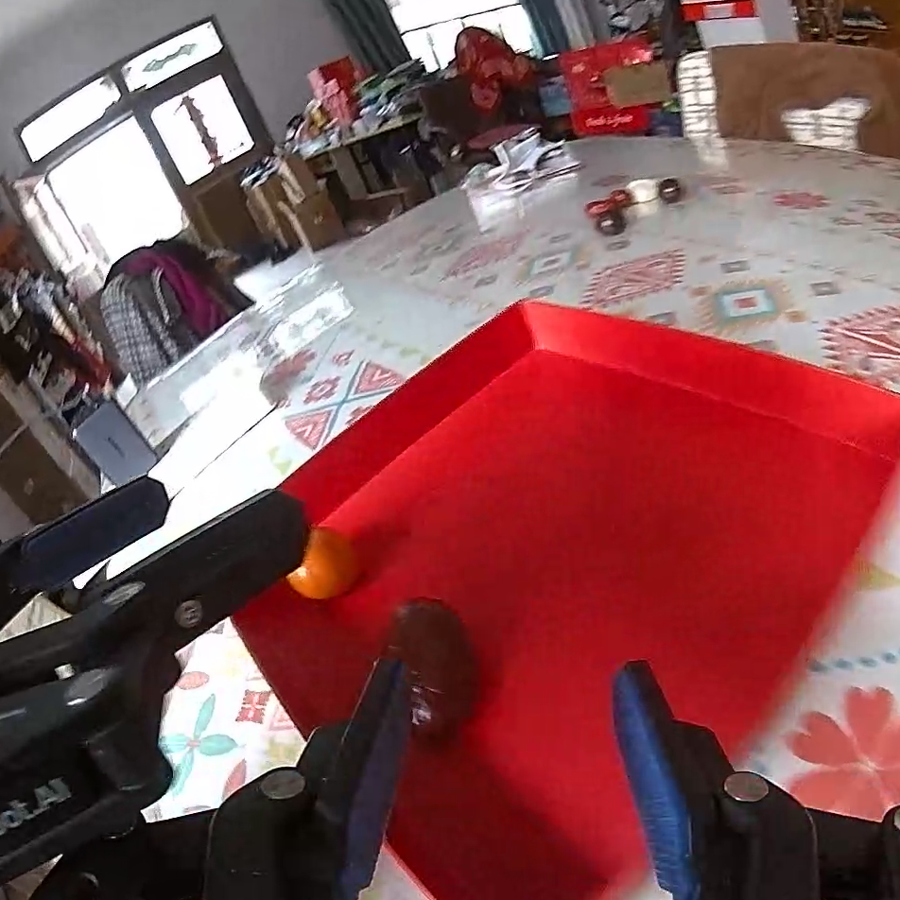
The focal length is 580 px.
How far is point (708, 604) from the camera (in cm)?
19.3
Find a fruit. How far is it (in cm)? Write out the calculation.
Pixel: (330, 568)
Endpoints: (311, 599), (342, 535)
Span in the image = sqrt((342 - 311)**2 + (599 - 535)**2) = 71 px
Actual span ~ 3.1 cm
Distance from the camera = focal length * actual span / span in the image = 580 * 3.1 / 71 = 25.3 cm
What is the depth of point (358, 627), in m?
0.23
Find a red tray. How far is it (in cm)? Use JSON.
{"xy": [609, 491], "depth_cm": 24.5}
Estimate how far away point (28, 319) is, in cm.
220.0
